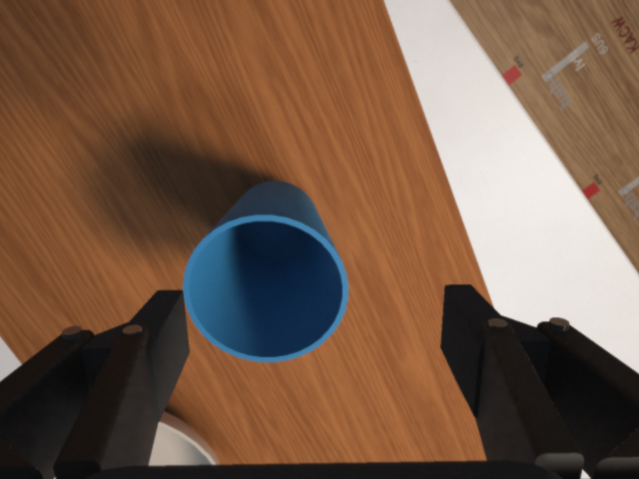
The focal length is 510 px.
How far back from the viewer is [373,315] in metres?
0.39

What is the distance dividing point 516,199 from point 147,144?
252mm

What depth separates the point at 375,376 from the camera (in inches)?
16.04

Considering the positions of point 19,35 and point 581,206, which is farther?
point 581,206

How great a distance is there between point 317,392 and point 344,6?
283mm

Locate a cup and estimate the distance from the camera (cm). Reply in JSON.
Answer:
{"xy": [267, 277], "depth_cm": 33.8}

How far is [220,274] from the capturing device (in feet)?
0.99

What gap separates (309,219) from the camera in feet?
0.86

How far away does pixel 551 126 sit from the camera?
1224 millimetres

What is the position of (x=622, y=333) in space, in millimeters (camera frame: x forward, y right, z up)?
(400, 232, -73)

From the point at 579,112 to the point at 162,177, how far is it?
1155 mm

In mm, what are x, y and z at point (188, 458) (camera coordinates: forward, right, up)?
(427, -110, -184)

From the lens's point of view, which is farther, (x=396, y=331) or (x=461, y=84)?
(x=396, y=331)

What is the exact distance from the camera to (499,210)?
359 mm

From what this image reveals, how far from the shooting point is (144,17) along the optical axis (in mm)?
306

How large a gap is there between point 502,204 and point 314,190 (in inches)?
5.15

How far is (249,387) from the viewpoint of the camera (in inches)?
16.05
